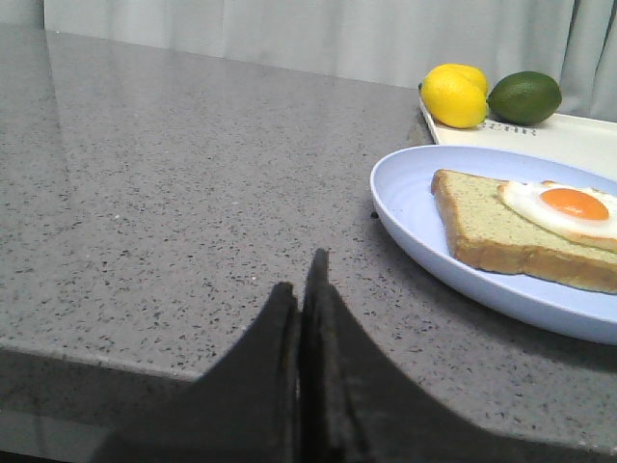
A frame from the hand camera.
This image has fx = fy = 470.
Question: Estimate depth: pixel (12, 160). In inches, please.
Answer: That's 13.3in.

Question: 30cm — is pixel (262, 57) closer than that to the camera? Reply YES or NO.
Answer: NO

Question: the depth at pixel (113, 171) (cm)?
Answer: Pixel (113, 171) sits about 34.5cm away.

